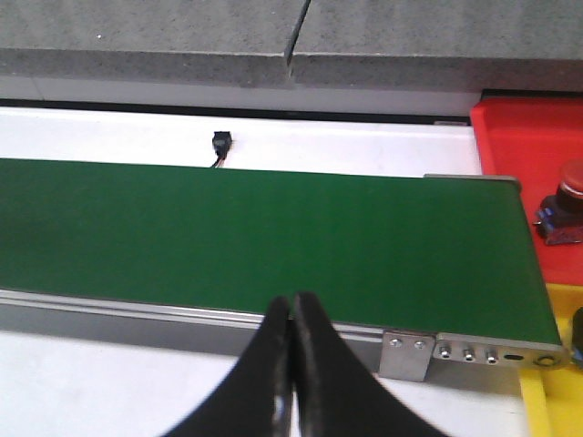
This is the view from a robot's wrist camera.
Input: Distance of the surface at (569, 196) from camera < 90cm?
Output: yes
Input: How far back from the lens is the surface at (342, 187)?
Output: 39.0cm or so.
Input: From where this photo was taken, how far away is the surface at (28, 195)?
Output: Close to 41.6cm.
